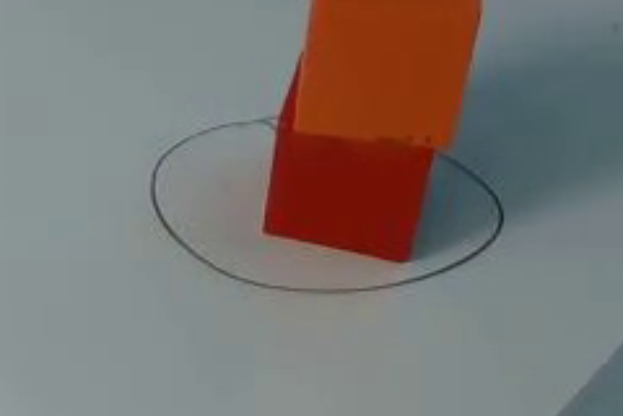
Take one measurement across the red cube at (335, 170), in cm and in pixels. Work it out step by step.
Actual span: about 5.0 cm
Edges: (273, 156), (427, 191)
Apparent span = sqrt((427 - 273)^2 + (191 - 156)^2) = 158 px
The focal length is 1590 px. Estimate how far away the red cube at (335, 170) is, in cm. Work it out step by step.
Distance from the camera = focal length * actual span / apparent span = 1590 * 5.0 / 158 = 50.3 cm
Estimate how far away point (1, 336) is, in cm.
50.7
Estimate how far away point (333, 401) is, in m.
0.491
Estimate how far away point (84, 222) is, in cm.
54.2
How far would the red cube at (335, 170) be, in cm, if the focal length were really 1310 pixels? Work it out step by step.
Distance from the camera = focal length * actual span / apparent span = 1310 * 5.0 / 158 = 41.5 cm
